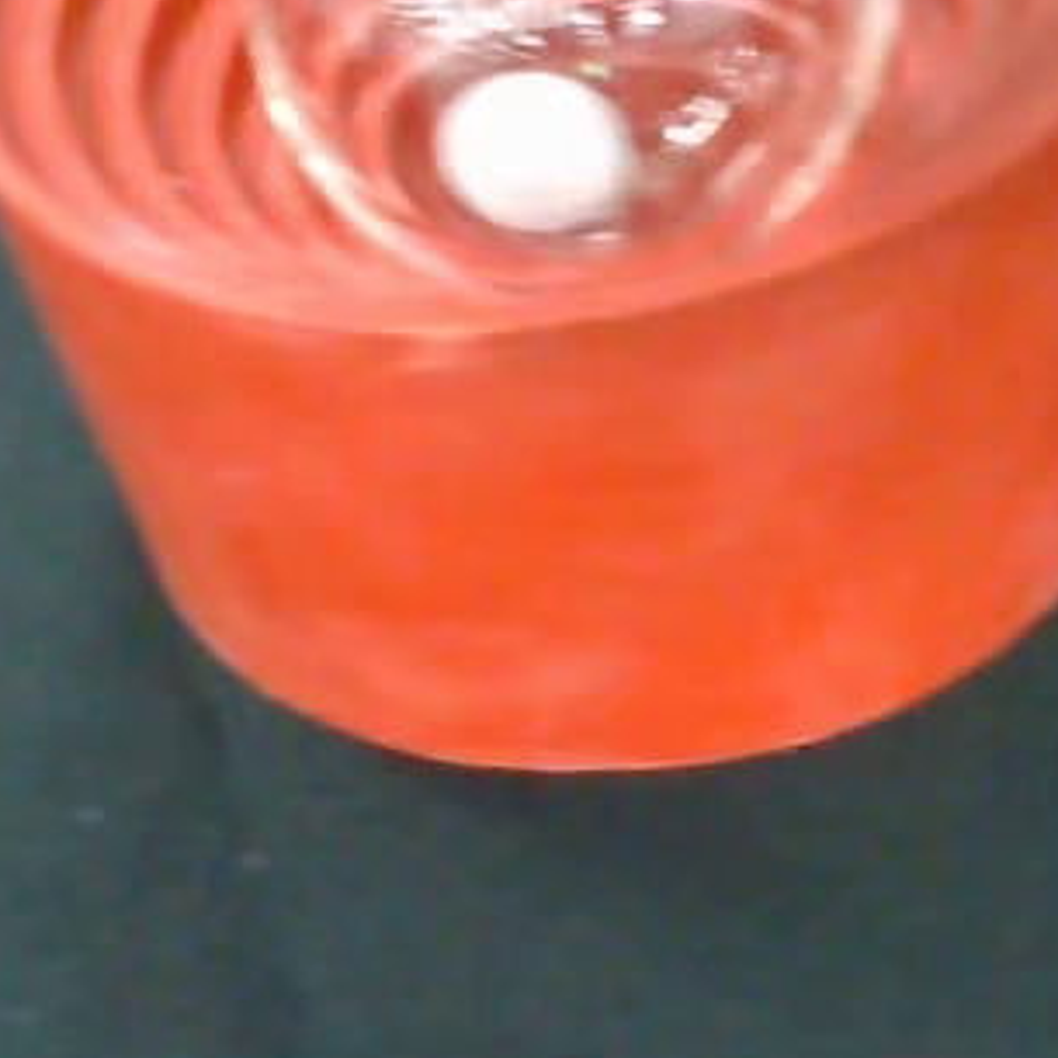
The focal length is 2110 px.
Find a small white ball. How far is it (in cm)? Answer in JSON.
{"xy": [535, 150], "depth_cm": 14.7}
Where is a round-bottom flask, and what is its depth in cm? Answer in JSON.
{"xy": [598, 39], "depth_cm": 15.0}
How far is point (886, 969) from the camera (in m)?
0.148
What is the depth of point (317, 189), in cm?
16.2
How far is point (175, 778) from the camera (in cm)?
16.9
